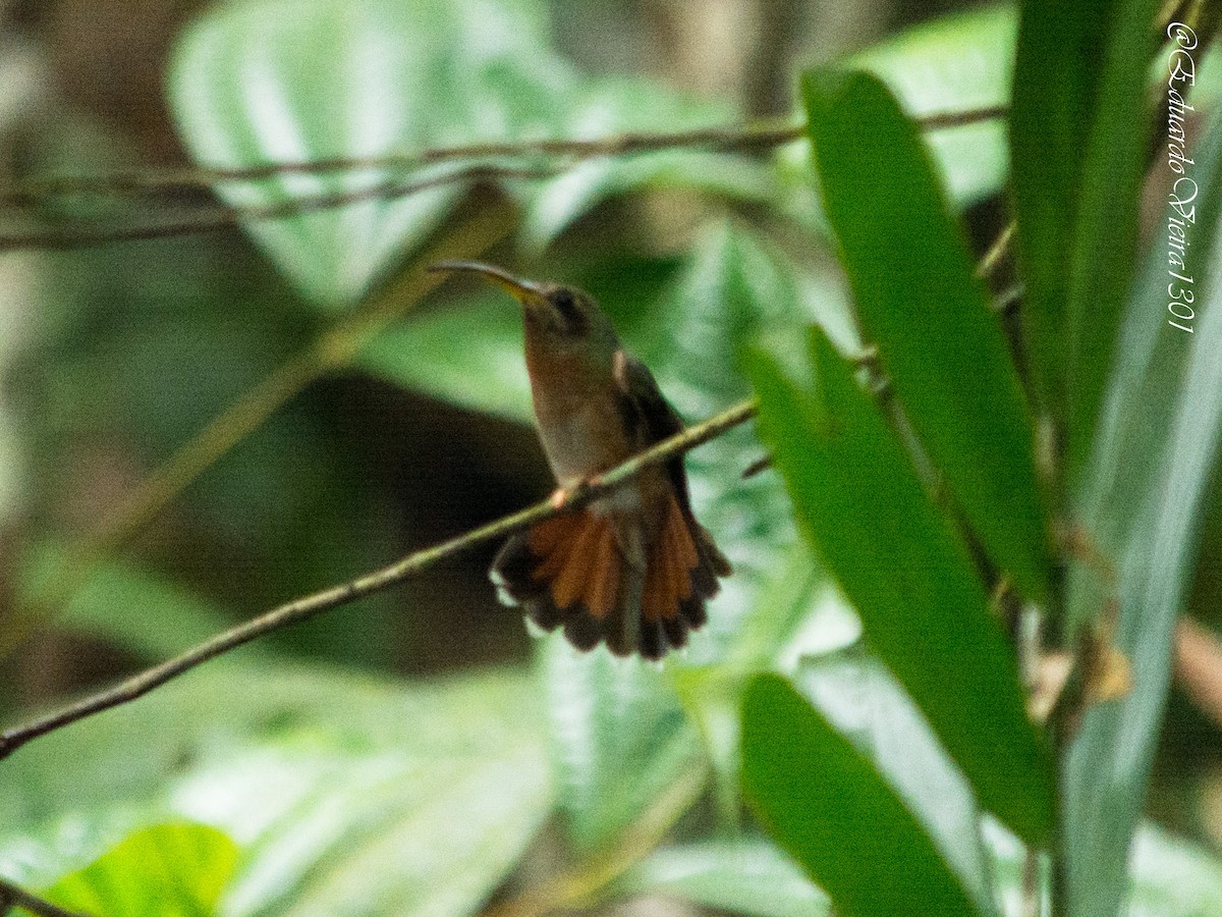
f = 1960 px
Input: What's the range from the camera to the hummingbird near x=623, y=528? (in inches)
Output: 17.8 in
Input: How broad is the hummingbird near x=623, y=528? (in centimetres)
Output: 4.5 cm
